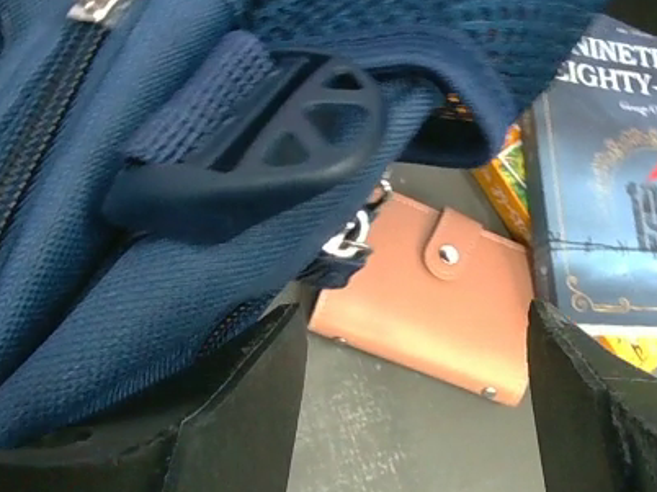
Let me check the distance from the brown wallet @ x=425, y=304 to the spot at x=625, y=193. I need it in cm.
12.3

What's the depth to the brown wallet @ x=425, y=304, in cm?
28.9

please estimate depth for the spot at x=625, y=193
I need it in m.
0.312

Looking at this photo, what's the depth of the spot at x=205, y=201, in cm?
9.8

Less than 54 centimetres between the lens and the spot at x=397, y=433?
Yes

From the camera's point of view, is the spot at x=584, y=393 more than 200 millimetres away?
No

